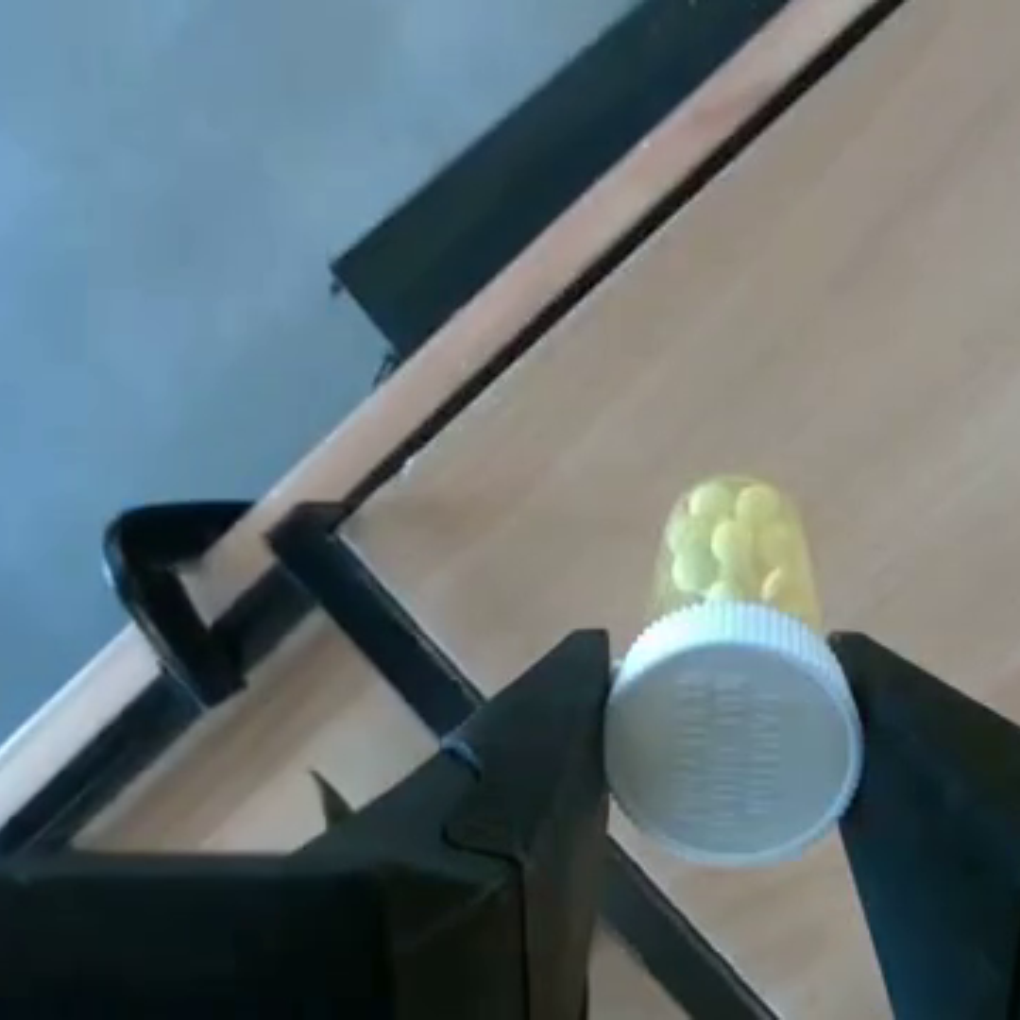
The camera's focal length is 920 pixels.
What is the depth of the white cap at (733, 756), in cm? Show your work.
Real span ≈ 2.6 cm
Edges: (733, 602), (733, 865)
Span in pixels = 865 - 602 = 263 px
Depth = focal length * real span / span in pixels = 920 * 2.6 / 263 = 9.1 cm
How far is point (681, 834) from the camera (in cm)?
9.1
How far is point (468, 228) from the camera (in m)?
0.716
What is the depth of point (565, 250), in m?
0.347
